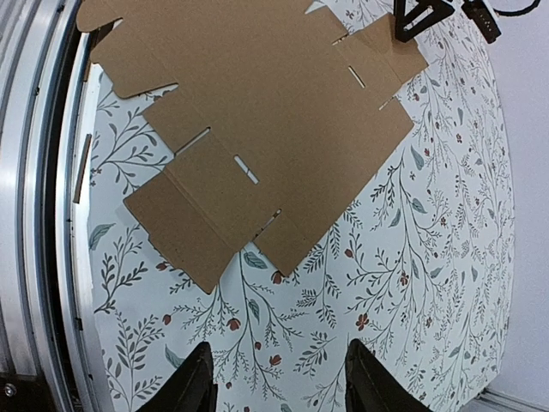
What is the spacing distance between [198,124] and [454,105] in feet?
1.302

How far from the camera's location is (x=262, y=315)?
24.7 cm

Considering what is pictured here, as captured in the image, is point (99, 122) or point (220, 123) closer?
point (99, 122)

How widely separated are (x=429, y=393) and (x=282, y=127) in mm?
434

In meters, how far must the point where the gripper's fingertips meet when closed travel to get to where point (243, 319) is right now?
0.156

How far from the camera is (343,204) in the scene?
287 mm

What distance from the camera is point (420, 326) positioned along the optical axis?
331mm

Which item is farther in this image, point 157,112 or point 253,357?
point 253,357

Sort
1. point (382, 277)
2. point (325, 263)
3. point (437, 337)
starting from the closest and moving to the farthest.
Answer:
1. point (325, 263)
2. point (382, 277)
3. point (437, 337)

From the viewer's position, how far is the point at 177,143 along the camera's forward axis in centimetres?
22.6

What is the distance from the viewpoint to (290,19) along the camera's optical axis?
0.913ft

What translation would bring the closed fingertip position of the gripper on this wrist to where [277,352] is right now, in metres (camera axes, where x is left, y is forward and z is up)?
(0.000, 0.157, -0.085)

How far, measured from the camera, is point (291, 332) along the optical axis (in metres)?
0.257

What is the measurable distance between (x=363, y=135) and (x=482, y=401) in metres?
0.669

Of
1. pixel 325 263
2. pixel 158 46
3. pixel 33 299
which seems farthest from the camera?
pixel 325 263

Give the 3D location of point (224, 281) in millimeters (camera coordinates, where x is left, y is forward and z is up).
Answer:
(43, 235, -64)

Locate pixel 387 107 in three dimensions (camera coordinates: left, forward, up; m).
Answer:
(-0.135, 0.324, 0.117)

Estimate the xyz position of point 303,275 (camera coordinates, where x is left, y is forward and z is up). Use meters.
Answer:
(-0.025, 0.265, -0.065)

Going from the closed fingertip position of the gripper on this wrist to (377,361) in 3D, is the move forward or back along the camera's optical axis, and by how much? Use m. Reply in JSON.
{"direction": "back", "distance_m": 0.019}

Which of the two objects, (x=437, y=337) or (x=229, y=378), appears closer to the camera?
(x=229, y=378)

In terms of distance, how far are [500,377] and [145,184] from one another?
0.776m

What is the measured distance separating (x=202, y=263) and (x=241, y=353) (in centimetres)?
9.0

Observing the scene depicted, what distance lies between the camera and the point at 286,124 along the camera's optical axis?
0.267m

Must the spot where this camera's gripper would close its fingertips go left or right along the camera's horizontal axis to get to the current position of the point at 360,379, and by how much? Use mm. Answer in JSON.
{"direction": "right", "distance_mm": 24}

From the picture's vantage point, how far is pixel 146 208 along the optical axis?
0.699 feet

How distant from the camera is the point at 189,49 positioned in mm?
233

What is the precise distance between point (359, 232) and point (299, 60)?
7.43 inches
